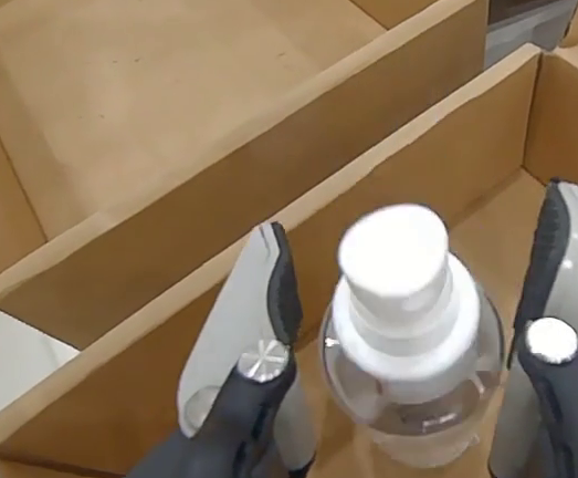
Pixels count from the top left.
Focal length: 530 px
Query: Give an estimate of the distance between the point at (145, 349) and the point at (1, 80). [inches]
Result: about 9.7 inches
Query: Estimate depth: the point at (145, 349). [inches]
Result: about 6.6 inches
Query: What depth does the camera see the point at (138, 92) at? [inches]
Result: about 12.2 inches
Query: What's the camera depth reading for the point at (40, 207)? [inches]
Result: about 11.2 inches
